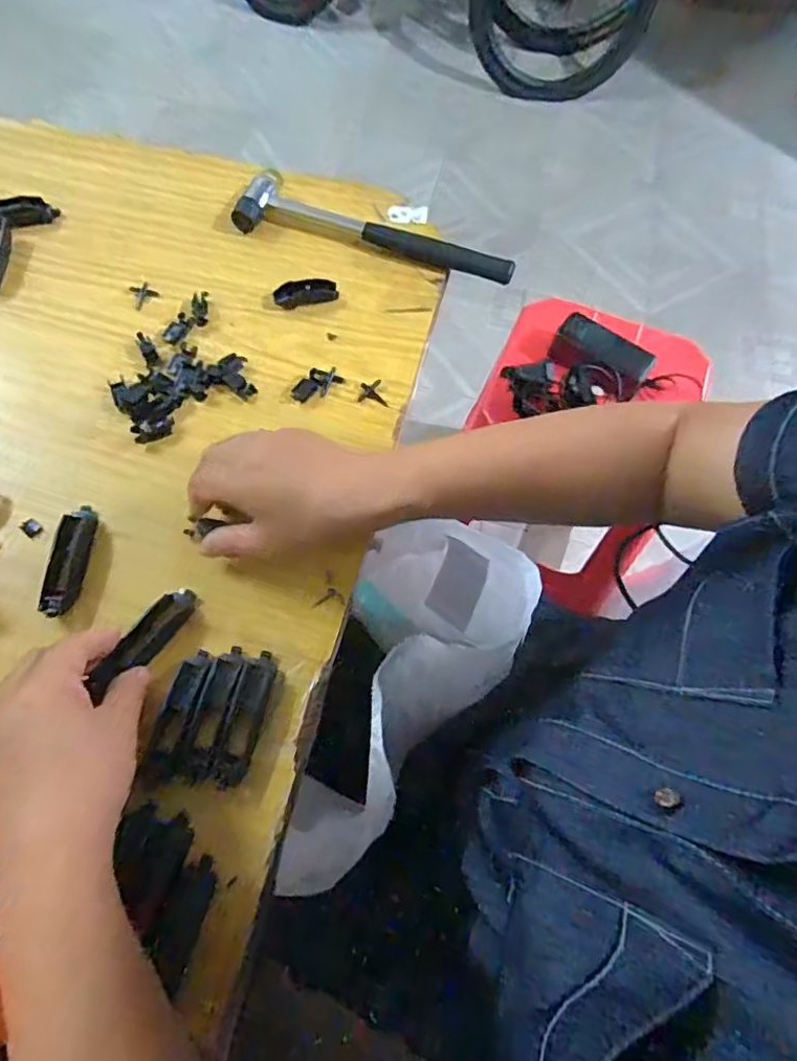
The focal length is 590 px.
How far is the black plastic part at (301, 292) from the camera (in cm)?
47.7
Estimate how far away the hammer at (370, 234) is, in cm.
50.1
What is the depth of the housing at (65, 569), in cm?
37.4
